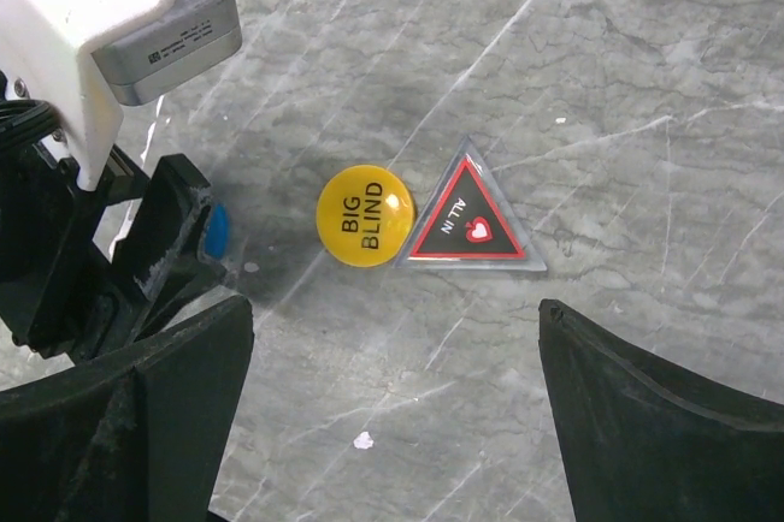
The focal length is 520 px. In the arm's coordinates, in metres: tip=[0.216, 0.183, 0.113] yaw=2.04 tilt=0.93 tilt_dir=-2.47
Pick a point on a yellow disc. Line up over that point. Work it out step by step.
Yellow disc: pixel (366, 206)
Going straight down, the gripper lands at: (460, 289)
Gap right in the image ≈ -0.044 m
Gap up in the image ≈ 0.040 m
Image right, in the arm's axes = (cos(yaw), sin(yaw)) = (cos(2.04), sin(2.04)) = (-0.452, 0.892)
Image up, in the arm's axes = (-sin(yaw), cos(yaw)) = (-0.892, -0.452)
Move = gap right · image right + gap up · image up = -0.044 · (-0.452, 0.892) + 0.040 · (-0.892, -0.452) = (-0.016, -0.057) m
New position = tip + move = (0.216, 0.183) + (-0.016, -0.057) = (0.200, 0.126) m
Distance to move = √((-0.016)² + (-0.057)²) = 0.059 m
Lined up before the move (within 0.02 m)? 0.059 ≥ 0.02, so no
